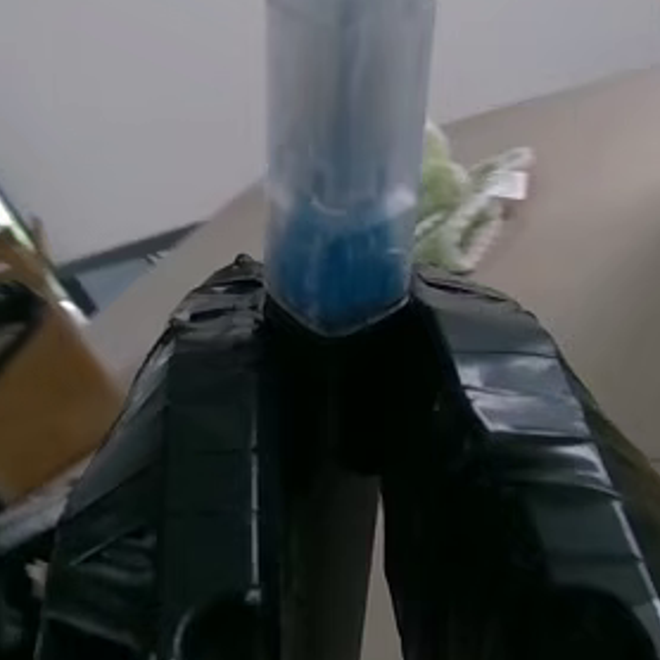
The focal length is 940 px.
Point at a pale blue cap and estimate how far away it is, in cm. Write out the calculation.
Position in the image: (352, 100)
Edge pixels: (265, 113), (425, 114)
Span in pixels = sqrt((425 - 265)^2 + (114 - 113)^2) = 160 px
Real span ≈ 1.2 cm
Distance from the camera = focal length * real span / span in pixels = 940 * 1.2 / 160 = 7.0 cm
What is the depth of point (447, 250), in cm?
49.3
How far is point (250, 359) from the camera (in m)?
0.071
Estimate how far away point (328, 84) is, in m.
0.069
